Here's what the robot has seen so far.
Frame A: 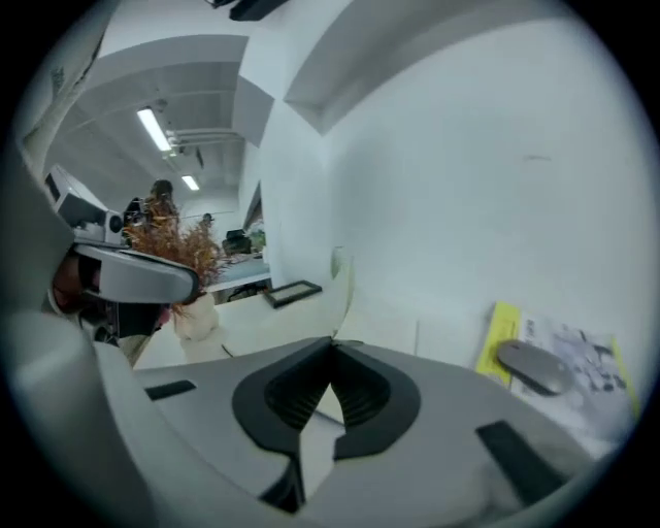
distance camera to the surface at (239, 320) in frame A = 13.0 inches.
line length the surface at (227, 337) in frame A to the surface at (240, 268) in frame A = 34.7 inches.
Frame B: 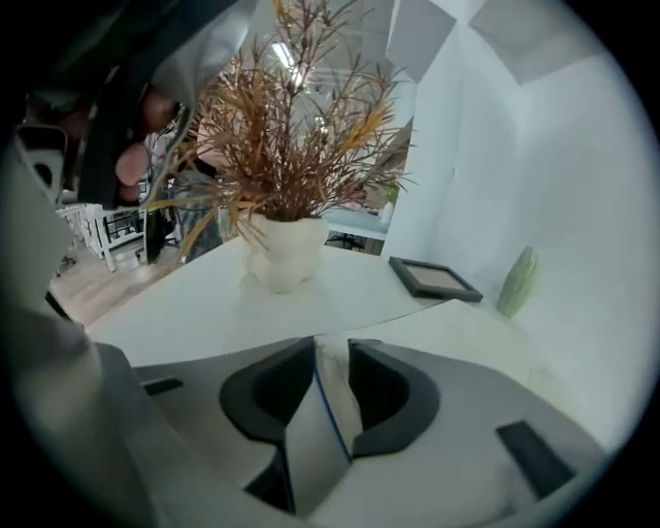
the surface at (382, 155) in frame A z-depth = 13.1 inches.
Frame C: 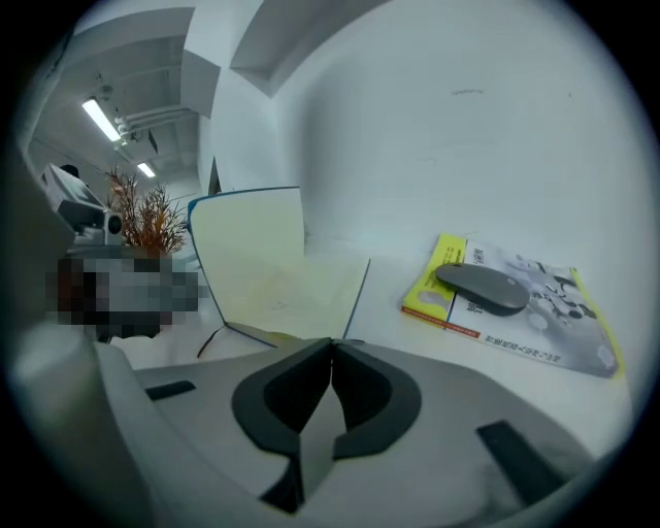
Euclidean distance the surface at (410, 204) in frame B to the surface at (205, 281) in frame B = 22.3 inches.
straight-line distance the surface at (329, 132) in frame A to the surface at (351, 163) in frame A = 7.7 inches.
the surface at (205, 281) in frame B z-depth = 6.5 inches.
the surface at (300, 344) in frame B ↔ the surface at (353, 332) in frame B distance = 2.5 inches.
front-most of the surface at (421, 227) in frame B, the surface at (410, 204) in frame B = The surface at (421, 227) in frame B.
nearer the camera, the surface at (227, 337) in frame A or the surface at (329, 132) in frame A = The surface at (227, 337) in frame A.
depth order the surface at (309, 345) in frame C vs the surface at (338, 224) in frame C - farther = The surface at (338, 224) in frame C.
